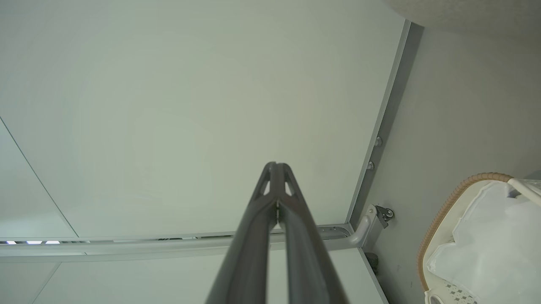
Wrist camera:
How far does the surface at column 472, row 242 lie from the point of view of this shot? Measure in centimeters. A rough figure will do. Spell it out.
thirty-eight centimetres

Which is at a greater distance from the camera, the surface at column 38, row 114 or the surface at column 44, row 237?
the surface at column 44, row 237

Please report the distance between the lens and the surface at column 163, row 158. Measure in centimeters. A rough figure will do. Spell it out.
sixty-eight centimetres

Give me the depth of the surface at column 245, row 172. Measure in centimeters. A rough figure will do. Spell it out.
seventy-five centimetres

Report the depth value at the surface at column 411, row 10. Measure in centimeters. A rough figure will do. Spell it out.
twenty-six centimetres

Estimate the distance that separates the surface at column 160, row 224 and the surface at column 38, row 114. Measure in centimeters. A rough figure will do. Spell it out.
fifty-four centimetres

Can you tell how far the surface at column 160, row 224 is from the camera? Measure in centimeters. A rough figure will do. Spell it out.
eighty-three centimetres

